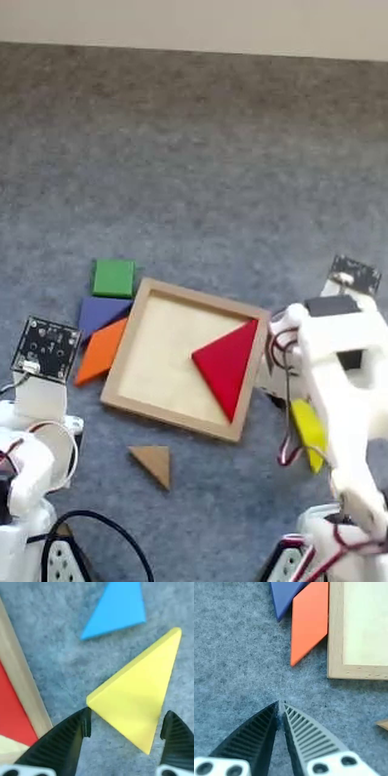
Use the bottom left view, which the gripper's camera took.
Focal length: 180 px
1. The blue triangle @ (119, 608): less than 21 cm from camera? Return a boolean.
true
2. Find the depth of the spot at pixel (23, 647). (Unit: cm) Tell me briefly.
That's 10.5 cm.
3. What's the camera's distance to the spot at pixel (185, 610)? (Unit: cm) Tell me briefly.
About 9.5 cm.
4. I want to know how far the yellow triangle @ (138, 689) is from the camera. (Unit: cm) Tell me briefly.
Estimated at 10.7 cm.
5. Depth to the spot at pixel (178, 616), please. (Unit: cm) Tell me briefly.
Close to 9.7 cm.
6. Looking from the camera, how much further away is the spot at pixel (135, 687) than the spot at pixel (32, 764)? (Unit: cm) Tell me briefly.
The gap is 3.0 cm.
7. Give me the direct distance from the blue triangle @ (119, 608) to the yellow triangle @ (138, 689). (Unit: cm) Tell me briefly.
About 4.7 cm apart.
8. Could you estimate how far the spot at pixel (5, 688) is from the camera? (Unit: cm) Tell me briefly.
I'd estimate 10.8 cm.
